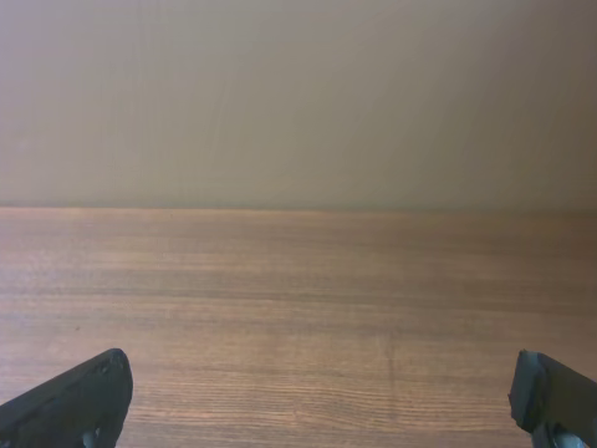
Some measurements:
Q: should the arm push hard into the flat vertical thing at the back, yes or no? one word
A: no
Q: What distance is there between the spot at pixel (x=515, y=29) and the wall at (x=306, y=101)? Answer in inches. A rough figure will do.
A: 11
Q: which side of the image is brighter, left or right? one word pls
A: left
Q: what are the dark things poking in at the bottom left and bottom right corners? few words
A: black gripper fingertips
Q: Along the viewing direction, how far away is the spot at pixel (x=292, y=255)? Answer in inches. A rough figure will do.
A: 20
